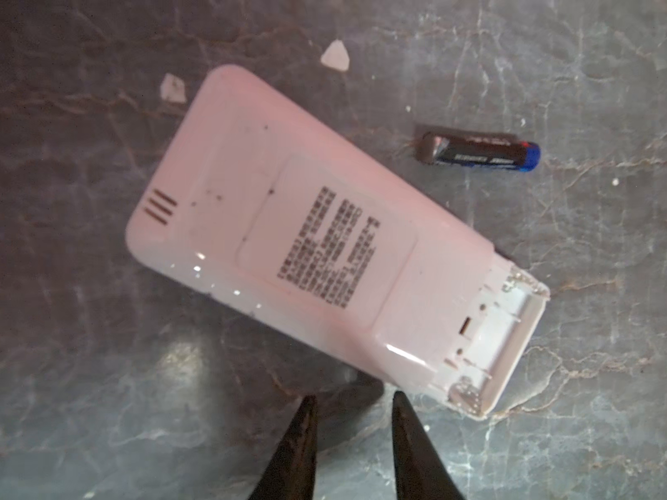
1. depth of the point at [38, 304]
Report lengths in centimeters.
roughly 8.3 centimetres
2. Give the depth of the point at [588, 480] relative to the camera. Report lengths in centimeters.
roughly 12.7 centimetres
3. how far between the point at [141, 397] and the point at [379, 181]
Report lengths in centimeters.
roughly 9.4 centimetres
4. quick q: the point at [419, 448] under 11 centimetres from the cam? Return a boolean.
true
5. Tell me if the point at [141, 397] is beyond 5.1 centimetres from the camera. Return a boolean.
true
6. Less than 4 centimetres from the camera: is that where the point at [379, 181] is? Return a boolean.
false
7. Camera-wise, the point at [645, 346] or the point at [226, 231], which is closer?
the point at [226, 231]
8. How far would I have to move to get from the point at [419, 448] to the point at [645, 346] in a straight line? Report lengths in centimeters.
roughly 14.1 centimetres
